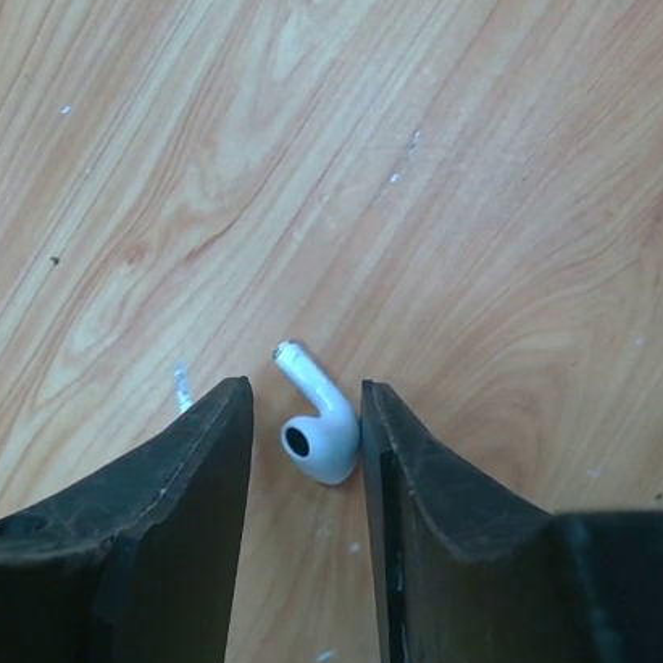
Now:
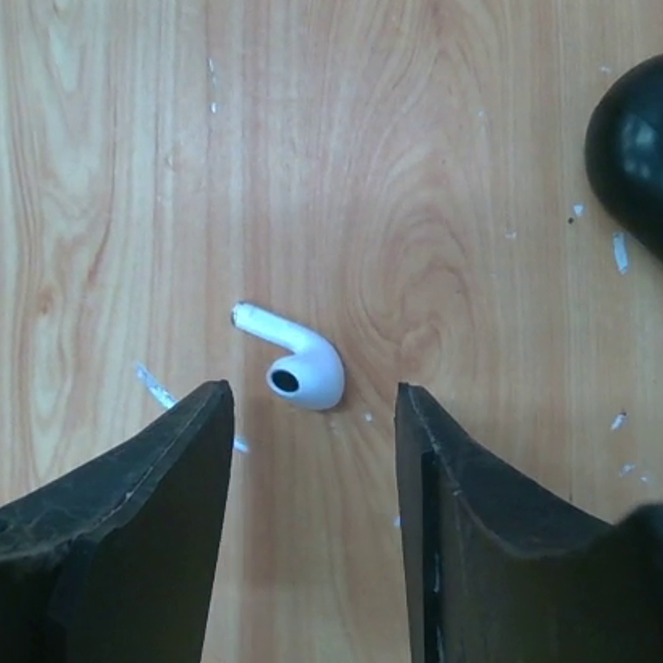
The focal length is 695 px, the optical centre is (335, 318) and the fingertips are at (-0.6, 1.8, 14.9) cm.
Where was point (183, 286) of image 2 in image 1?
[264, 320]
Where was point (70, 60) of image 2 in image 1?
[292, 52]
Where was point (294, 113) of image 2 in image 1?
[463, 230]
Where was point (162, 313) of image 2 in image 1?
[231, 331]
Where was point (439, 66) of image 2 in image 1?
[626, 273]
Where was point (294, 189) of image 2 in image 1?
[419, 300]
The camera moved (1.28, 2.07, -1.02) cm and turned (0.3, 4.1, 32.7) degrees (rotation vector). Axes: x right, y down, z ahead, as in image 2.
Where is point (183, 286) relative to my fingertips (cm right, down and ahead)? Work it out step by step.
Same point in image 1: (264, 320)
Lens distortion: small
With the camera's turn undone = (264, 320) rotated by (-0.3, -4.1, -32.7) degrees = (229, 376)
Parallax in y = 376 - 286 = 90 px
Pixels from centre = 376 - 318 = 58 px
Depth = (focal length × move down - pixels from centre × move ahead) / parallax = (695 × 2.07 - 58 × (-1.02)) / 90 = (1438.65 - (-59.16)) / 90 = 1497.81 / 90 = 16.6 cm
Right of the camera = (x - centre x) × depth / focal length = (183 - 335) × 16.6 / 695 = -3.6 cm
Down from the camera = (y - centre y) × depth / focal length = (286 - 318) × 16.6 / 695 = -0.8 cm
Offset = (right, down, depth) - fingertips = (-3.6, -0.8, 16.6) - (-0.6, 1.8, 14.9) = (-3.0, -2.6, 1.7) cm
If I closed now, would that point be between the fingertips? no
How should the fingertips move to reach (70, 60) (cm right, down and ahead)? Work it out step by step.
Same point in image 1: (292, 52)
Lens distortion: small
With the camera's turn undone = (292, 52) rotated by (-0.3, -4.1, -32.7) degrees = (106, 132)
Parallax in y = 132 - 60 = 72 px
Pixels from centre = 132 - 318 = -186 px
Depth = (focal length × move down - pixels from centre × move ahead) / parallax = (695 × 2.07 - (-186) × (-1.02)) / 72 = (1438.65 - 189.72) / 72 = 1248.93 / 72 = 17.3 cm
Right of the camera = (x - centre x) × depth / focal length = (70 - 335) × 17.3 / 695 = -6.6 cm
Down from the camera = (y - centre y) × depth / focal length = (60 - 318) × 17.3 / 695 = -6.4 cm
Offset = (right, down, depth) - fingertips = (-6.6, -6.4, 17.3) - (-0.6, 1.8, 14.9) = (-6.0, -8.2, 2.4) cm
If I closed now, would that point be between the fingertips? no
